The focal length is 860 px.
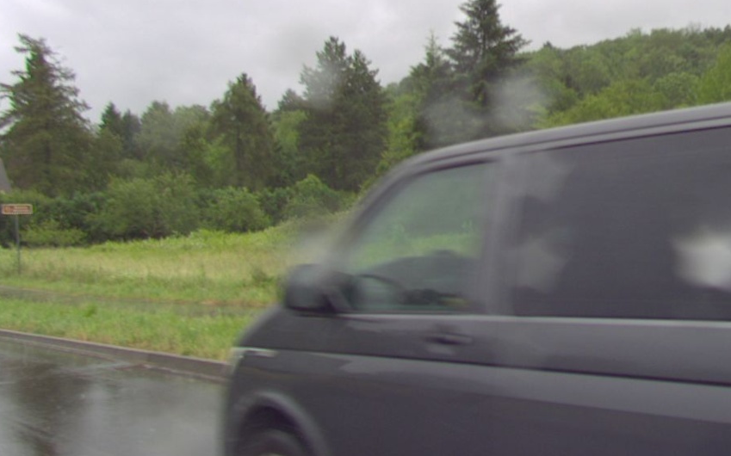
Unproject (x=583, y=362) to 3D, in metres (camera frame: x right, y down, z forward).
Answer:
(2.01, 1.21, 7.75)

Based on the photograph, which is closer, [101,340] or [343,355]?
[343,355]

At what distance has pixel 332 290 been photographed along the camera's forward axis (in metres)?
18.0

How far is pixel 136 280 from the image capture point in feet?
83.9

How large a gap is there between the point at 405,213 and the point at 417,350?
56698mm

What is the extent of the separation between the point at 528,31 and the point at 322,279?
54.9ft

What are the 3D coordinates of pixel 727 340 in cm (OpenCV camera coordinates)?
(455, 138, 1023)

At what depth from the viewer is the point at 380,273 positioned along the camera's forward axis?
18.2 m

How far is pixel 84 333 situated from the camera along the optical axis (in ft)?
47.5

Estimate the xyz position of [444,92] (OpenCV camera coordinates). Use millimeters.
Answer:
(5871, -9618, 62724)

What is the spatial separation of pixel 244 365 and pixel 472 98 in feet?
182

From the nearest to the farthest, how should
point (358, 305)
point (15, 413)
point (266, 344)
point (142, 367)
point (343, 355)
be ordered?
point (343, 355), point (266, 344), point (142, 367), point (358, 305), point (15, 413)

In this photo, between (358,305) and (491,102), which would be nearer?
(358,305)

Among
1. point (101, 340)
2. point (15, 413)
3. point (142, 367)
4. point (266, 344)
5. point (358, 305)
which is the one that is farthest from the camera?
point (15, 413)

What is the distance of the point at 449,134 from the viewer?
61.7m

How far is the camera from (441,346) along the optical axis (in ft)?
30.8

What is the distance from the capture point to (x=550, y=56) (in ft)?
9.19

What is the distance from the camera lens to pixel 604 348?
321 inches

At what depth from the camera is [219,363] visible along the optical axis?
10630mm

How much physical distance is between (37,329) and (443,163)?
46503 mm

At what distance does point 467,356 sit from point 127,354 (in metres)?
5.84

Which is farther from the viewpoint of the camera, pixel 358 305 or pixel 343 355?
pixel 358 305

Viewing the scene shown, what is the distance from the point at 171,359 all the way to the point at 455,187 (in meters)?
49.8
